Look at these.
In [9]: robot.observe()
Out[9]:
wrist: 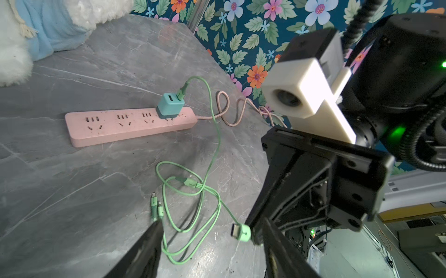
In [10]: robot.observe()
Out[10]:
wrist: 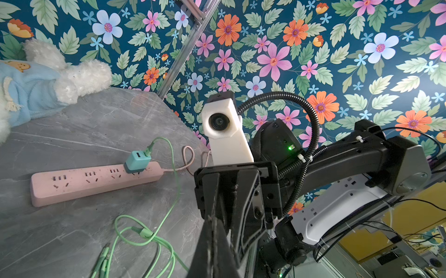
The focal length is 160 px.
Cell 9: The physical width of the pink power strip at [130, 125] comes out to 5 cm.
